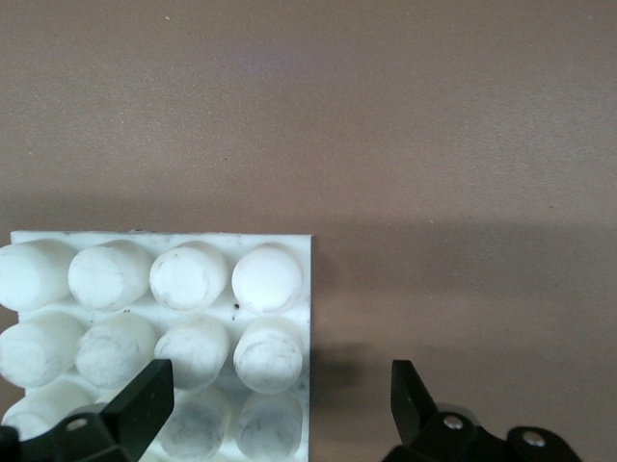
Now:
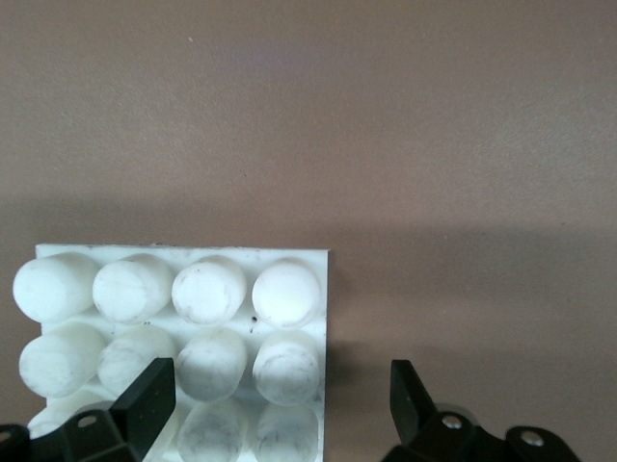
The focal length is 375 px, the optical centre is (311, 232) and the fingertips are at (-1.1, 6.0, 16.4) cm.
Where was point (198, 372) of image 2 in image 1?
[177, 360]
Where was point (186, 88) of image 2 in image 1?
[164, 69]
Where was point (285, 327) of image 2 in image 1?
[266, 313]
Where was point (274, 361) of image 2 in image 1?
[255, 348]
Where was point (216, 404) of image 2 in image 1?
[197, 393]
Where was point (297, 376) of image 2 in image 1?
[278, 363]
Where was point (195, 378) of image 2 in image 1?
[174, 366]
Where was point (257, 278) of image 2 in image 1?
[237, 263]
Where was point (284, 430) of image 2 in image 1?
[267, 418]
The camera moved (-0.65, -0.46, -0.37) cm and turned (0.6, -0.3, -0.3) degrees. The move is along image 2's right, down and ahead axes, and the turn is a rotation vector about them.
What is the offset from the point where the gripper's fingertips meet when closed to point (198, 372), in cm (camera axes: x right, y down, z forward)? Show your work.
Same point in image 1: (177, 360)
Lens distortion: small
With the camera's turn undone = (177, 360) rotated by (-0.6, 0.3, 0.3) degrees = (178, 363)
Disparity in x = 178 − 198 = -20 px
Pixels from centre = 178 − 311 = -133 px
Depth = (focal length × move right − pixels from centre × move ahead) / disparity = (375 × (-0.65) − (-133) × (-0.37)) / (-20) = (-243.75 − 49.21) / (-20) = -292.96 / (-20) = 14.6 cm
Right of the camera = (x − centre x) × depth / focal length = (198 − 311) × 14.6 / 375 = -4.4 cm
Down from the camera = (y − centre y) × depth / focal length = (372 − 232) × 14.6 / 375 = 5.5 cm
Offset = (right, down, depth) − fingertips = (-4.4, 5.5, 14.6) − (-1.1, 6.0, 16.4) = (-3.3, -0.5, -1.8) cm
Would closing now pinch that exact spot? maybe
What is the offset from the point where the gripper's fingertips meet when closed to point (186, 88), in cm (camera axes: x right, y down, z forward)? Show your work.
Same point in image 1: (164, 69)
Lens distortion: small
With the camera's turn undone = (164, 69) rotated by (-0.6, 0.3, 0.3) degrees = (168, 73)
Disparity in x = 168 − 186 = -18 px
Pixels from centre = 168 − 311 = -143 px
Depth = (focal length × move right − pixels from centre × move ahead) / disparity = (375 × (-0.65) − (-143) × (-0.37)) / (-18) = (-243.75 − 52.91) / (-18) = -296.66 / (-18) = 16.5 cm
Right of the camera = (x − centre x) × depth / focal length = (186 − 311) × 16.5 / 375 = -5.5 cm
Down from the camera = (y − centre y) × depth / focal length = (88 − 232) × 16.5 / 375 = -6.3 cm
Offset = (right, down, depth) − fingertips = (-5.5, -6.3, 16.5) − (-1.1, 6.0, 16.4) = (-4.4, -12.3, 0.1) cm
Would closing now pinch that exact spot? no
